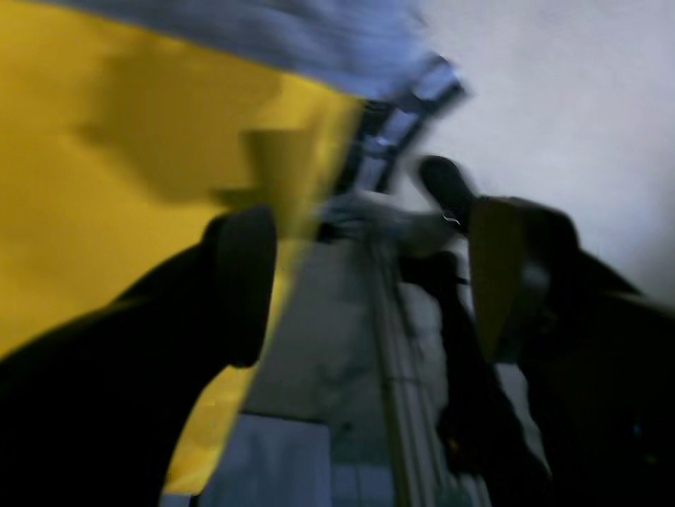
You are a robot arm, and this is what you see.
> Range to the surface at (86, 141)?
7.8 inches.
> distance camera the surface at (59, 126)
7.6 inches.
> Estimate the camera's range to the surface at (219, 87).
7.2 inches.
